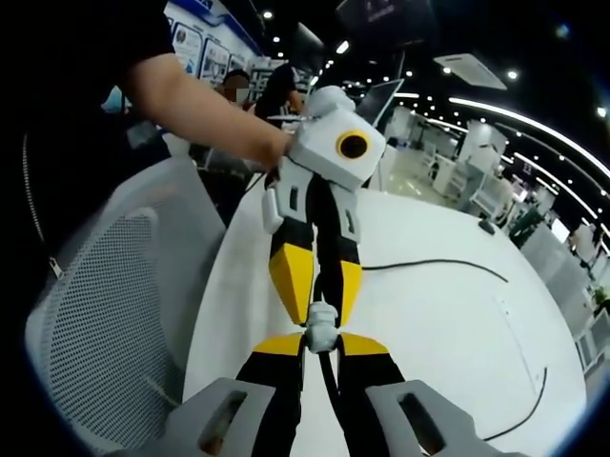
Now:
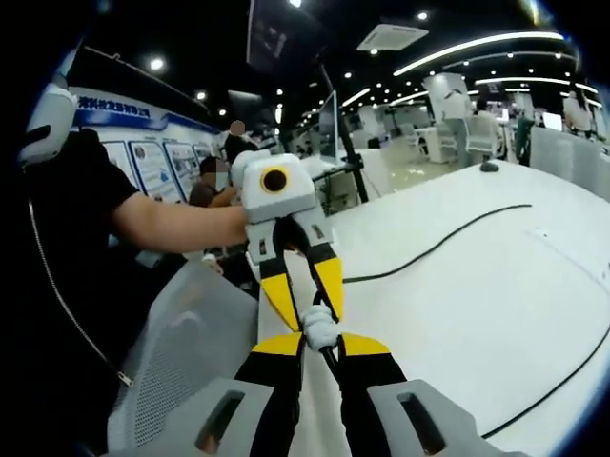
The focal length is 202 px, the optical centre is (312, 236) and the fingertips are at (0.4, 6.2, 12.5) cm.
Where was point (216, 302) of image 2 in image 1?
[186, 211]
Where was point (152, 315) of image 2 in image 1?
[112, 200]
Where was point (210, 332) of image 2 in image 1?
[165, 238]
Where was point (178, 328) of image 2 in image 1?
[132, 223]
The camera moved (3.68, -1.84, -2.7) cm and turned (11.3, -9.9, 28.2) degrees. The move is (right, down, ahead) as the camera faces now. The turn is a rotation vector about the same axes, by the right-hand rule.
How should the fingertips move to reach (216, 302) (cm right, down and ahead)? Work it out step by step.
Same point in image 1: (186, 211)
Lens distortion: too large to triangulate
Depth by eye ≈ 31.1 cm
Right of the camera ≈ -16.6 cm
Down from the camera ≈ 11.5 cm
Offset = (right, down, depth) − fingertips = (-16.6, 11.5, 31.1) − (0.4, 6.2, 12.5) = (-17.0, 5.3, 18.6) cm
Between the fingers? no
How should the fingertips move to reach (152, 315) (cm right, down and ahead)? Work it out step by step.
Same point in image 1: (112, 200)
Lens distortion: too large to triangulate
Depth by eye ≈ 20.4 cm
Right of the camera ≈ -22.9 cm
Down from the camera ≈ 11.3 cm
Offset = (right, down, depth) − fingertips = (-22.9, 11.3, 20.4) − (0.4, 6.2, 12.5) = (-23.3, 5.1, 7.9) cm
Between the fingers? no
